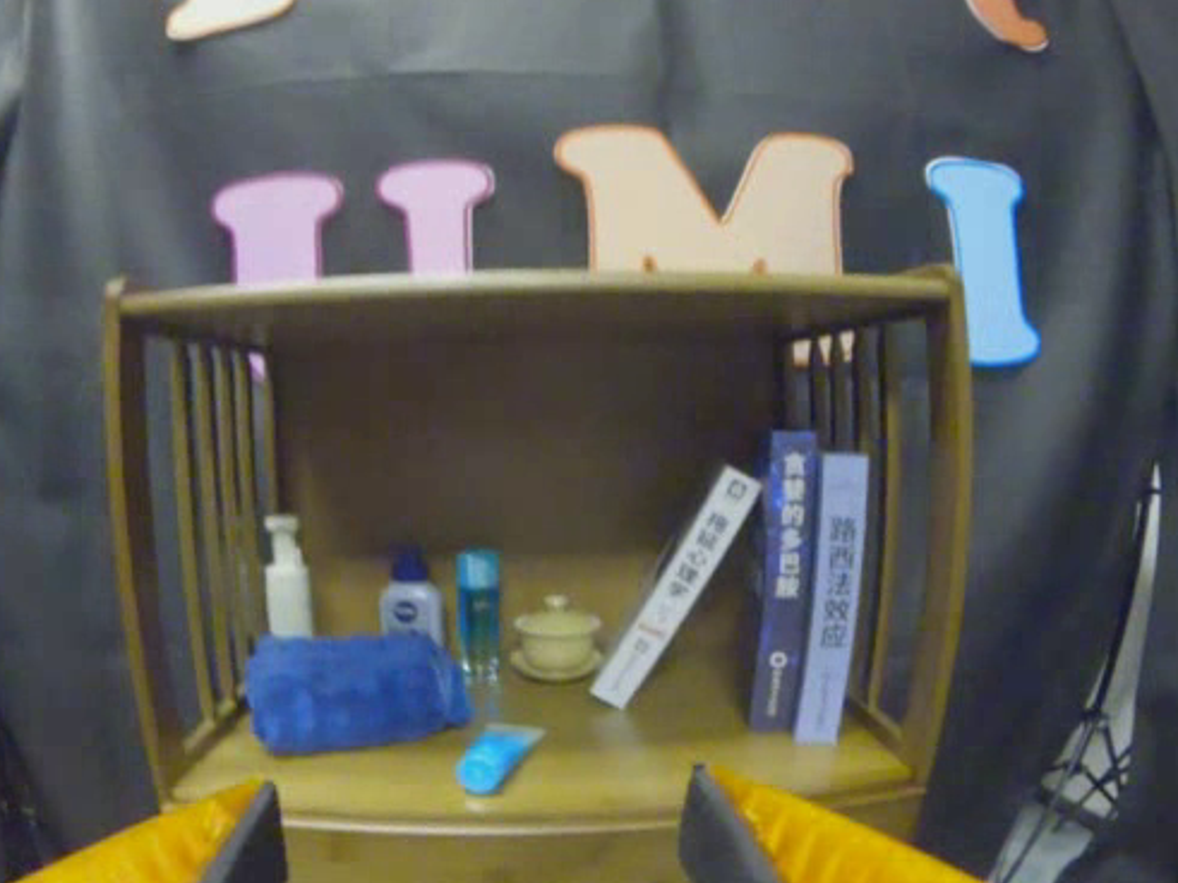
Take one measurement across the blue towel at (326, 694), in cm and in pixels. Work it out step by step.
Real size ≈ 17.5 cm
Endpoints: (248, 696), (466, 691)
Size in pixels = √((466 − 248)² + (696 − 691)²) = 218 px
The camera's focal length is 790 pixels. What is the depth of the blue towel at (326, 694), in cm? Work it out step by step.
Distance from the camera = focal length × real size / size in pixels = 790 × 17.5 / 218 = 63.4 cm
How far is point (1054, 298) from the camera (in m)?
0.836
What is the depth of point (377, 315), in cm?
56.4
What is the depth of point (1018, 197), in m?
0.827
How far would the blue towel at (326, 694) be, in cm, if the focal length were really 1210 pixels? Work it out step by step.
Distance from the camera = focal length × real size / size in pixels = 1210 × 17.5 / 218 = 97.1 cm
